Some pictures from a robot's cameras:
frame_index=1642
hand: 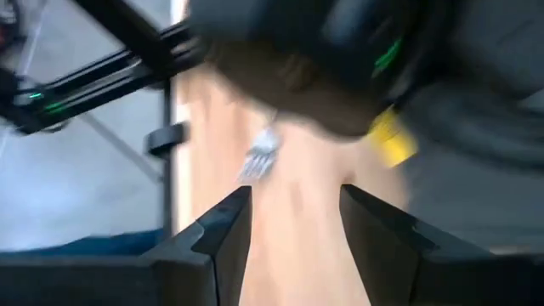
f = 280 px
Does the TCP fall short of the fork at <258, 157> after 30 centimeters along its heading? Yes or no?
no
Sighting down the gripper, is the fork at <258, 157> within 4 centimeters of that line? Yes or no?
no
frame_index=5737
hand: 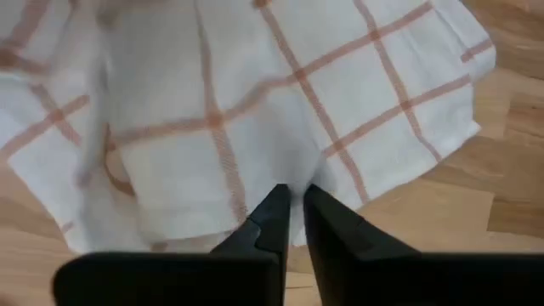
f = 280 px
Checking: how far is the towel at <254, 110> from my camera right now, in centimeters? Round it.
17
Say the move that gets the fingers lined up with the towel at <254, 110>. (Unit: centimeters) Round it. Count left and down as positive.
+2, -2
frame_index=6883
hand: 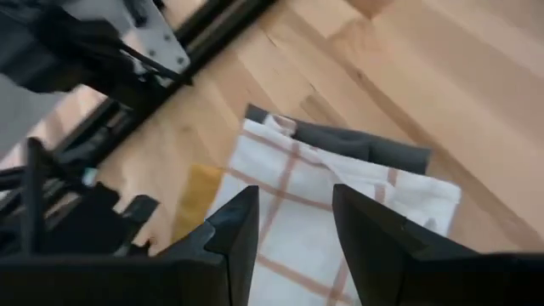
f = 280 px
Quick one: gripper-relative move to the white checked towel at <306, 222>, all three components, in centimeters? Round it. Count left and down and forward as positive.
-2, +7, +8
